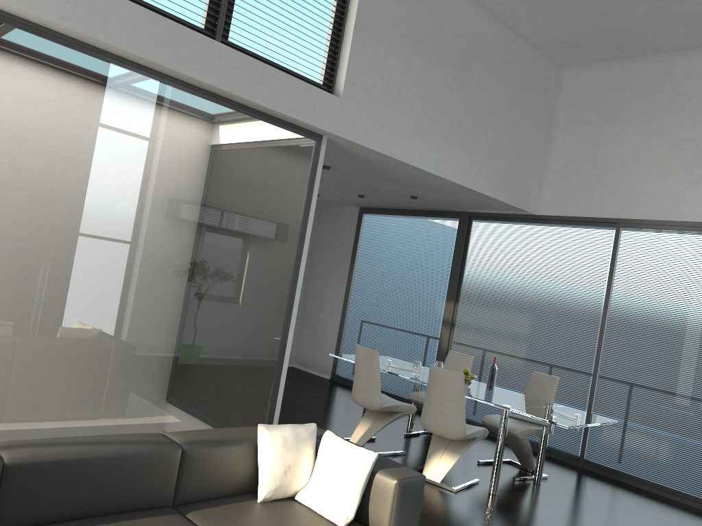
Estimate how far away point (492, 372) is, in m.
5.764
